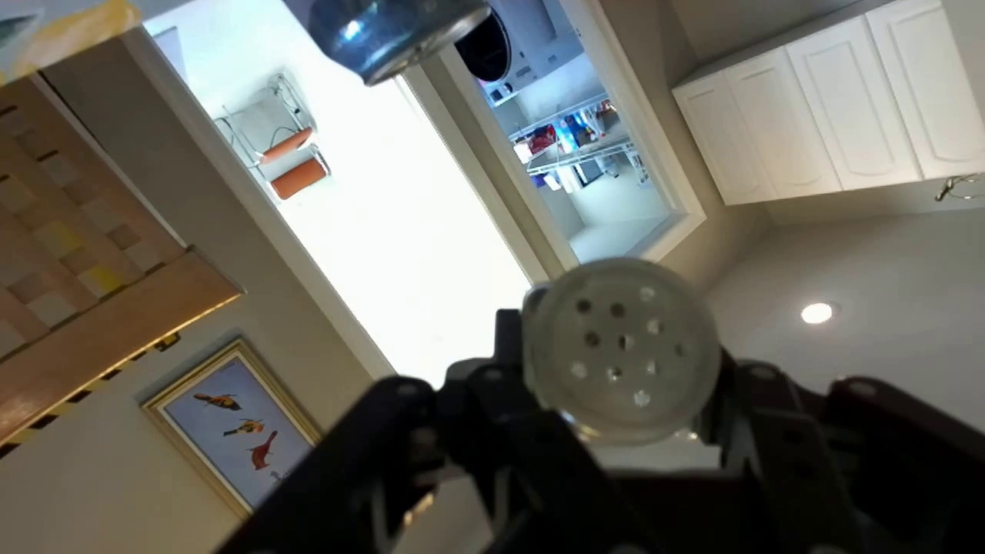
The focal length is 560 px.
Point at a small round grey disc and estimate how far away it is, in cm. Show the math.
Location: (620, 337)
Opposite edges: (524, 353), (719, 348)
Size in pixels = sqrt((719 - 524)^2 + (353 - 348)^2) = 195 px
Actual size ≈ 4.8 cm
Distance = focal length * actual size / size in pixels = 560 * 4.8 / 195 = 13.8 cm
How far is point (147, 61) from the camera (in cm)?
191.4
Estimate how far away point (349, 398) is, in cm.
219.5
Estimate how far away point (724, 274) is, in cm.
333.6
